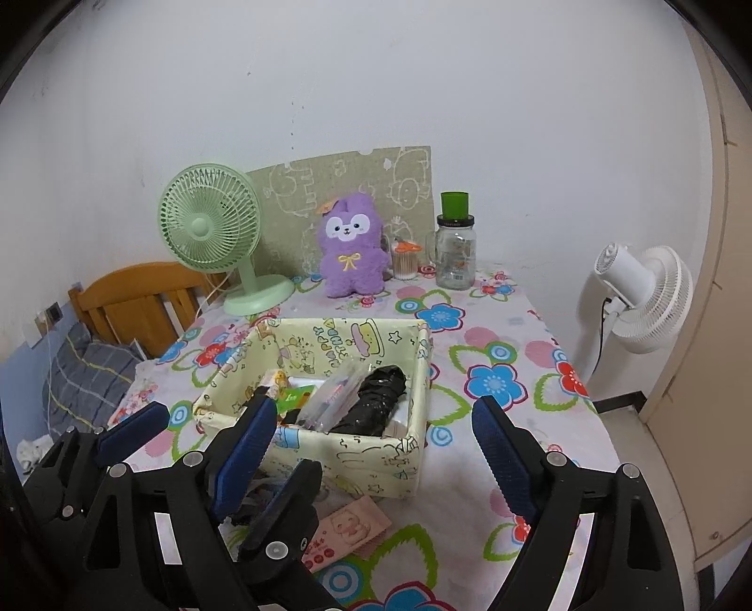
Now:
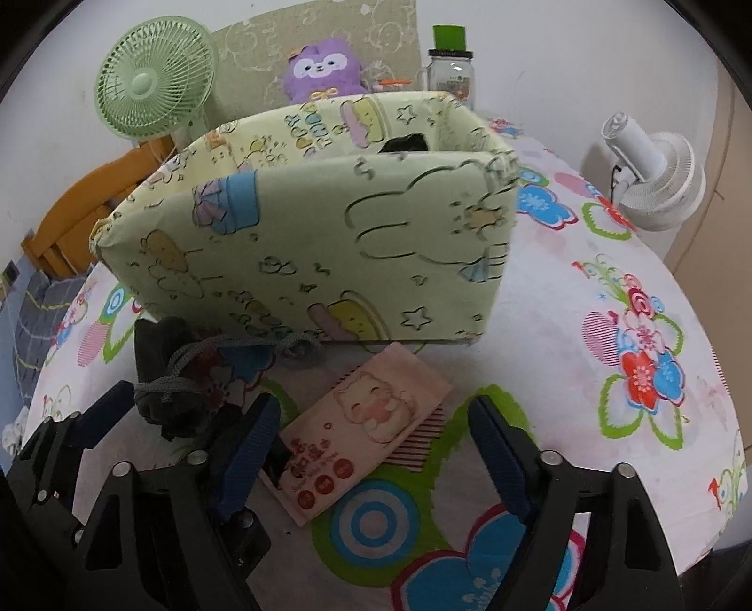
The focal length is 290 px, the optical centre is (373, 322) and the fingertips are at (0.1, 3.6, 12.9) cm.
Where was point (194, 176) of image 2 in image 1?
[251, 363]
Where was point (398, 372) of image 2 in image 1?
[365, 512]
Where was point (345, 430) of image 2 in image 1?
[332, 535]
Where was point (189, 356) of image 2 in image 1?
[253, 487]
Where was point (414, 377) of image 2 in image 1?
[372, 515]
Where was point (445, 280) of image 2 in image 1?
[386, 477]
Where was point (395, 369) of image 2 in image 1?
[363, 510]
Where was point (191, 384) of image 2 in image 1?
[252, 501]
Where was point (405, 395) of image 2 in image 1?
[366, 524]
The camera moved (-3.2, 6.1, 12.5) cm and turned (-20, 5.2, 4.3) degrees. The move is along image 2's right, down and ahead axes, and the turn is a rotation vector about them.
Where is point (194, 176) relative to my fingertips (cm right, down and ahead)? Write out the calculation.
Same point in image 1: (251, 363)
Lens distortion: too large to triangulate
Depth: about 16.6 cm
Right of the camera: about -13.4 cm
Down from the camera: about -10.9 cm
Offset = (right, down, depth) - fingertips = (-13.4, -10.9, 16.6) - (0.1, 3.6, 12.9) = (-13.5, -14.5, 3.7) cm
Between the fingers? no
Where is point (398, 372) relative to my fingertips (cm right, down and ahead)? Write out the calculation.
Same point in image 1: (365, 512)
Lens distortion: noticeable, but triangulation still works here
Corrected for the turn = (365, 512) rotated by (20, -5.2, -4.3) degrees = (350, 392)
Shift in x = 350 - 398 = -48 px
Pixels from centre = 350 - 373 = -23 px
Depth = (focal length * move right - pixels from centre * move ahead) / shift = (290 * (-3.2) - (-23) * 12.5) / (-48) = (-928 - (-287.5)) / (-48) = -640.5 / (-48) = 13.3 cm
Right of the camera = (x - centre x) * depth / focal length = (398 - 373) * 13.3 / 290 = 1.1 cm
Down from the camera = (y - centre y) * depth / focal length = (372 - 322) * 13.3 / 290 = 2.3 cm
Offset = (right, down, depth) - fingertips = (1.1, 2.3, 13.3) - (0.1, 3.6, 12.9) = (1.0, -1.3, 0.4) cm
Between the fingers? maybe
